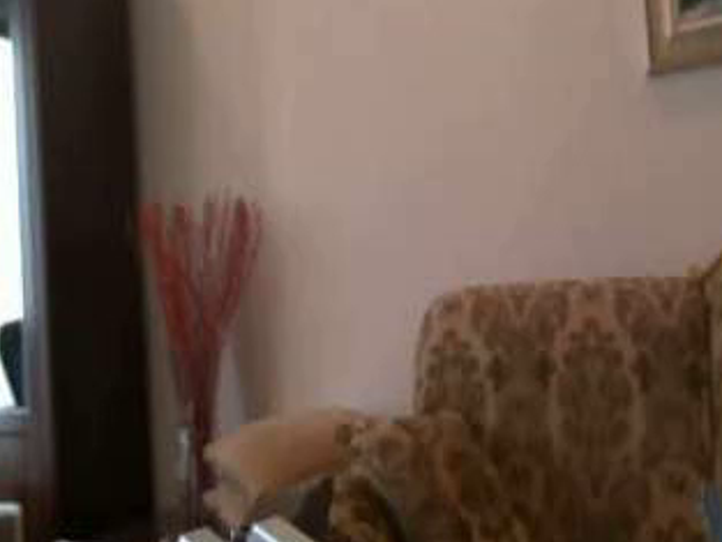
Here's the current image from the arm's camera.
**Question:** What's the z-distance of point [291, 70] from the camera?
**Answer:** 2.52 m

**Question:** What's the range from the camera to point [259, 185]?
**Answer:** 2.57 m

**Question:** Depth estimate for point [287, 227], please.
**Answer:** 2.51 m

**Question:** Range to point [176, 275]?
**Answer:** 2.48 m

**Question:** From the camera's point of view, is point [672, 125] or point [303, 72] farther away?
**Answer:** point [303, 72]

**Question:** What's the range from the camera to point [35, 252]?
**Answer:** 2.43 m

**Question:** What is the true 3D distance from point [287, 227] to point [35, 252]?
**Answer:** 0.75 m

